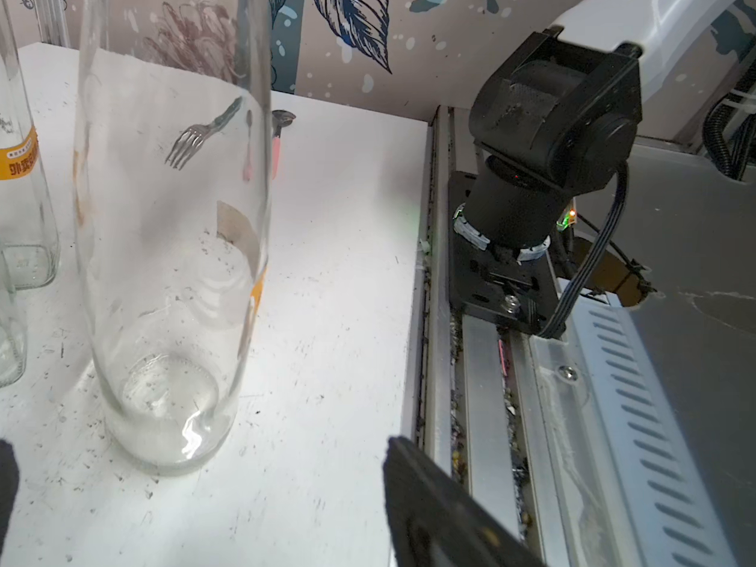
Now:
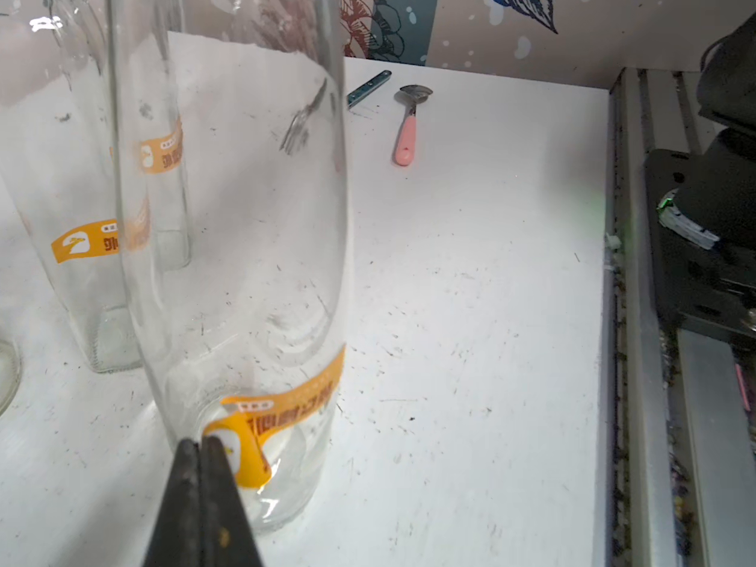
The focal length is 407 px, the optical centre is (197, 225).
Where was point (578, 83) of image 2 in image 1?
[407, 116]
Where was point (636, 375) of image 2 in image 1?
[433, 354]
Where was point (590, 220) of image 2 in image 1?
[408, 229]
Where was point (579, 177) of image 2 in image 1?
[402, 193]
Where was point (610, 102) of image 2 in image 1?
[428, 132]
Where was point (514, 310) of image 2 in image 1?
[348, 307]
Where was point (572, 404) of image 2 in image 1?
[386, 384]
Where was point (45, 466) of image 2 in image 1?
out of view
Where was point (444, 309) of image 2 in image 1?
[292, 309]
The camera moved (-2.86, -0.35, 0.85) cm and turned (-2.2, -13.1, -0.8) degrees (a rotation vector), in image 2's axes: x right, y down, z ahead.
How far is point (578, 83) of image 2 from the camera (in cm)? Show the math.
Same point in image 1: (407, 116)
Lens distortion: small, but non-square pixels can throw off triangulation
Depth: about 52.5 cm
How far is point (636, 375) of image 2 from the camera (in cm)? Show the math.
Same point in image 1: (433, 354)
Lens distortion: small, but non-square pixels can throw off triangulation
Depth: about 23.0 cm
